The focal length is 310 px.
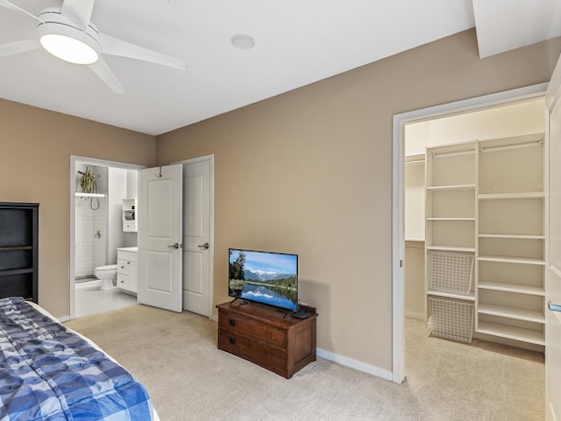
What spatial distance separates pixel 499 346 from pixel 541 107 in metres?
2.39

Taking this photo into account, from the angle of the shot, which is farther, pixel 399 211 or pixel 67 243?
pixel 67 243

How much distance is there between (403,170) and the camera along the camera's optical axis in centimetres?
253

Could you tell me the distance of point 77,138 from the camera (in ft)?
12.9

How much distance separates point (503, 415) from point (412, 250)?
208 cm

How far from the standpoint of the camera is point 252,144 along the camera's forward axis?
3.54 metres

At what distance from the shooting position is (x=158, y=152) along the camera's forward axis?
4.84 m

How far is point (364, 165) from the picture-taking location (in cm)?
269

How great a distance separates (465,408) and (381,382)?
1.89 feet

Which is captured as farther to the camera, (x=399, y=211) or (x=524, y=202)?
(x=524, y=202)

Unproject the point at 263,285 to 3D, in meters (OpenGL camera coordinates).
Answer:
(-0.16, -0.70, -2.92)

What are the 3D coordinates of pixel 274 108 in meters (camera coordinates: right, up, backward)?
(-0.07, 1.09, -3.34)

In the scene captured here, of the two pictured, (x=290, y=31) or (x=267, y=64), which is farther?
(x=267, y=64)

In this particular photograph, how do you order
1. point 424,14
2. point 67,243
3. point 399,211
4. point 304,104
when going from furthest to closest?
point 67,243 → point 304,104 → point 399,211 → point 424,14

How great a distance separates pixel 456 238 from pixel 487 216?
1.29ft

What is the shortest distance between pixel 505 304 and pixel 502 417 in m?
1.51

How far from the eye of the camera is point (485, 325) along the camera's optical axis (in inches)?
126

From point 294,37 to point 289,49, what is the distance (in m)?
0.16

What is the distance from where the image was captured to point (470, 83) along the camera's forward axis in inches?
87.8

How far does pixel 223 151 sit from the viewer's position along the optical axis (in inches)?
152

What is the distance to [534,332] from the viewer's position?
301 cm

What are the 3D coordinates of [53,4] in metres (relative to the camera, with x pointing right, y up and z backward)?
(-1.34, 1.22, -1.82)

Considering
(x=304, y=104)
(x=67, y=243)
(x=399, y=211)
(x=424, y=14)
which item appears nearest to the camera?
(x=424, y=14)
